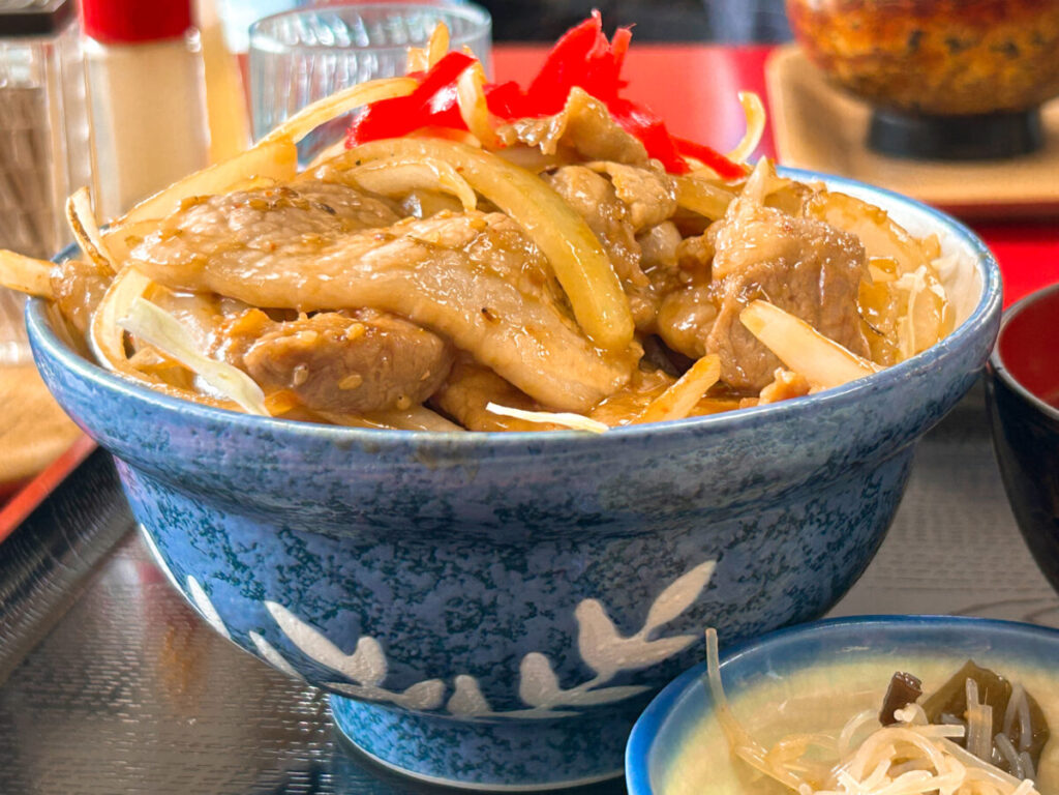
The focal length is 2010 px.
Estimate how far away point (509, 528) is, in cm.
30.5
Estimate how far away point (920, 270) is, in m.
0.374
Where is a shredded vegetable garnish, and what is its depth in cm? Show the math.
Pixel: (190, 357)
Edge pixels: (129, 308), (268, 412)
Apparent size = √((268 − 129)² + (412 − 308)²) = 174 px
Physical size ≈ 2.7 cm
Depth = focal length × physical size / apparent size = 2010 × 2.7 / 174 = 31.2 cm
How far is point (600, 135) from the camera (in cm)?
35.5
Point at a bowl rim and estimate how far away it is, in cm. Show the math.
Pixel: (552, 441)
Edge pixels: (33, 352), (989, 322)
Apparent size = √((989 − 33)² + (352 − 322)²) = 956 px
Physical size ≈ 14.8 cm
Depth = focal length × physical size / apparent size = 2010 × 14.8 / 956 = 31.1 cm
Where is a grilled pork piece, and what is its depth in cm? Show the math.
Pixel: (390, 275)
Edge pixels: (170, 216), (631, 360)
Apparent size = √((631 − 170)² + (360 − 216)²) = 483 px
Physical size ≈ 8.0 cm
Depth = focal length × physical size / apparent size = 2010 × 8.0 / 483 = 33.3 cm
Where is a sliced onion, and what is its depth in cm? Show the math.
Pixel: (537, 223)
Edge pixels: (401, 138), (632, 322)
Apparent size = √((632 − 401)² + (322 − 138)²) = 295 px
Physical size ≈ 5.0 cm
Depth = focal length × physical size / apparent size = 2010 × 5.0 / 295 = 34.1 cm
